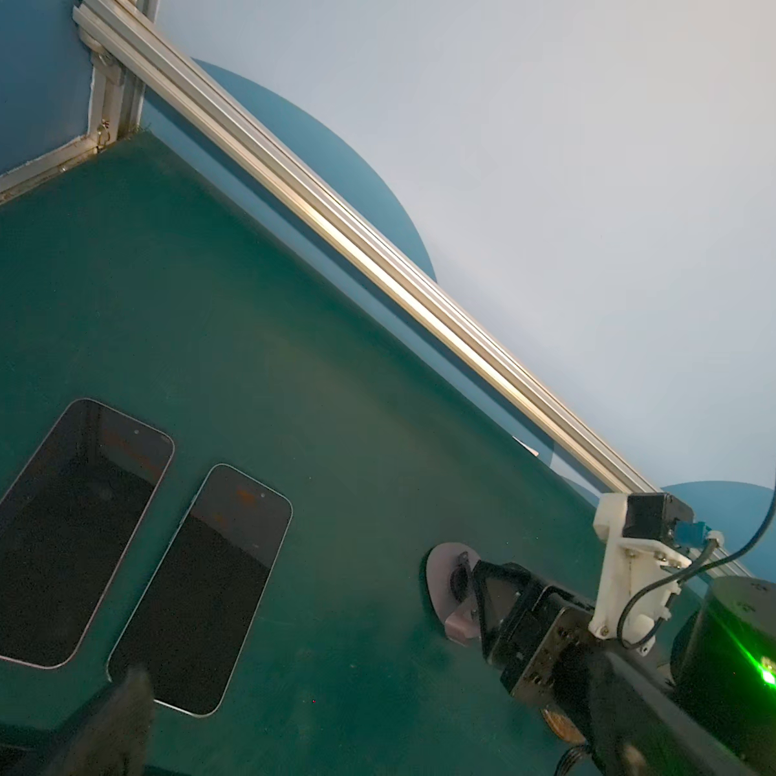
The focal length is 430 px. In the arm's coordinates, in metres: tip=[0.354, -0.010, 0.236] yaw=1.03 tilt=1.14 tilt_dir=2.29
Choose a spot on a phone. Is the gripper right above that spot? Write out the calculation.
Phone: at (185, 632)
Going straight down, the gripper lands at: (145, 717)
Gap right in the picture ≈ 0.012 m
Gap up in the picture ≈ 0.042 m
Picture right, in the arm's axes = (cos(yaw), sin(yaw)) = (cos(1.03), sin(1.03)) = (0.515, 0.857)
Picture up, in the arm's axes = (-sin(yaw), cos(yaw)) = (-0.857, 0.515)
Move = gap right · picture right + gap up · picture up = 0.012 · (0.515, 0.857) + 0.042 · (-0.857, 0.515) = (-0.030, 0.032) m
Target = tip + move = (0.354, -0.010) + (-0.030, 0.032) = (0.324, 0.022) m
Length of the move = √((-0.030)² + 0.032²) = 0.044 m
Lined up (within 0.02 m)? 0.044 ≥ 0.02, so no
